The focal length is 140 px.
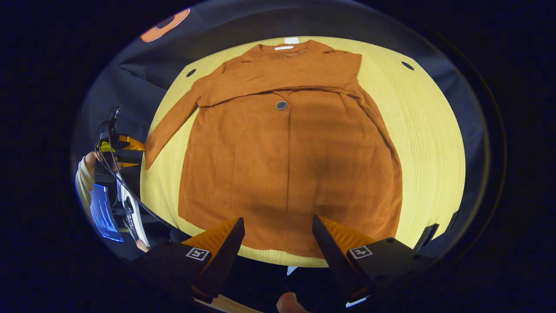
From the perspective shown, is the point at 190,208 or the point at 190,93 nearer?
the point at 190,208

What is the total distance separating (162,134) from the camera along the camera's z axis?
0.34 metres

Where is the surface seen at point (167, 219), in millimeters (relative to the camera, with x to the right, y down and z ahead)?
(-342, 209, 292)

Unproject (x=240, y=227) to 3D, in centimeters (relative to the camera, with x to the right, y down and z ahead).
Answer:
(-4.0, 8.1, 12.9)

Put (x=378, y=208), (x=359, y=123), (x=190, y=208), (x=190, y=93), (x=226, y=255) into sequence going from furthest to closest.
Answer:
(x=190, y=93) → (x=190, y=208) → (x=359, y=123) → (x=378, y=208) → (x=226, y=255)

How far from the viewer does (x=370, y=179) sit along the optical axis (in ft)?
0.63

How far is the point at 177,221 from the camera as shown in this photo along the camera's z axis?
0.920ft

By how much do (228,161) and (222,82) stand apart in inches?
10.03

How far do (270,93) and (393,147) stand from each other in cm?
26.7

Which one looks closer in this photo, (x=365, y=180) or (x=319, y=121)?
(x=365, y=180)

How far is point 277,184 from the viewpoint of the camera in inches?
8.88

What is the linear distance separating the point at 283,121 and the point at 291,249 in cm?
26.3

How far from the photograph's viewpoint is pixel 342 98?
0.756ft

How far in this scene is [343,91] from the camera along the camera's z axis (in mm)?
227

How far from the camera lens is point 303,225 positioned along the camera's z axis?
207mm

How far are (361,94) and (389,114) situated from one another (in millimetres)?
78

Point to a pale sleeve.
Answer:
[82, 182]

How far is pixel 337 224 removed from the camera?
11.7 cm
